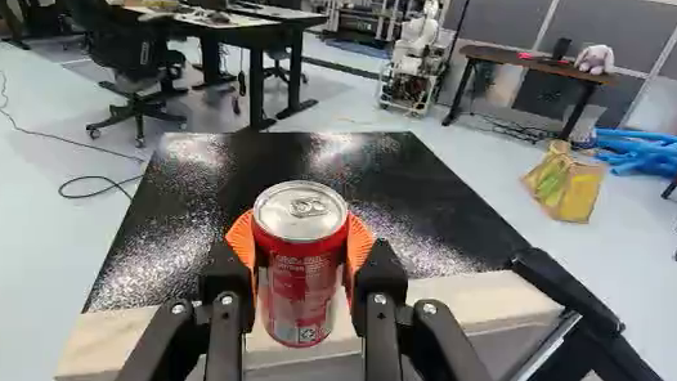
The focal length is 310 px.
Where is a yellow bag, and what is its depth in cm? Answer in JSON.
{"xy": [565, 183], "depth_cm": 172.3}
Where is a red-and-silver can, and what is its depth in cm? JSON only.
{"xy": [299, 215], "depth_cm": 16.9}
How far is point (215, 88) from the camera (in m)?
3.19
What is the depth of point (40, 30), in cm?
426.0
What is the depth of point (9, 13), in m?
3.86
